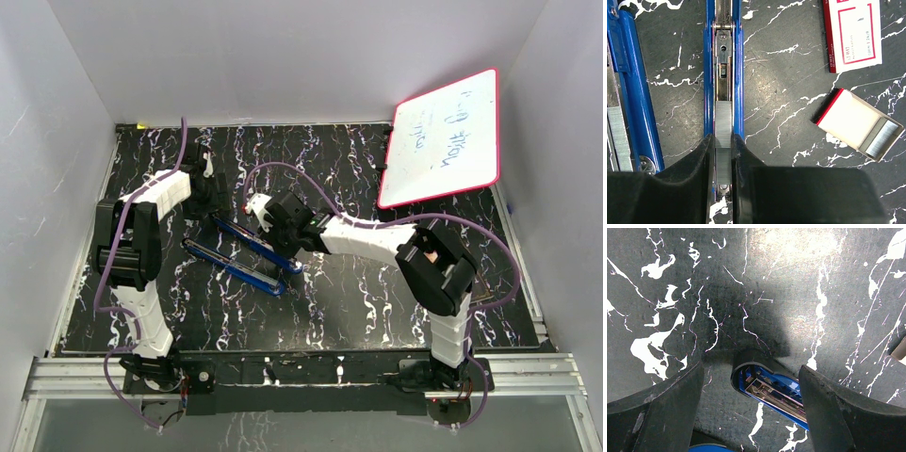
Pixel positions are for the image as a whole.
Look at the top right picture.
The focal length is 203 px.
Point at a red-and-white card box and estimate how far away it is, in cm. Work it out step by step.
Location: (853, 32)
Edges: (827, 37), (880, 33)
Apparent span = sqrt((880 - 827)**2 + (37 - 33)**2) = 53 px
Real span ~ 4.2 cm
Depth = focal length * real span / apparent span = 203 * 4.2 / 53 = 16.1 cm
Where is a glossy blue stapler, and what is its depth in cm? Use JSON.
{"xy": [737, 70], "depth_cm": 15.5}
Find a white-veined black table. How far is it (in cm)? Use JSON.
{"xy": [787, 84], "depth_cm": 17.8}
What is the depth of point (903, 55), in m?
0.18
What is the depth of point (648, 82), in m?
0.17
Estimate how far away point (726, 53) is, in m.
0.14
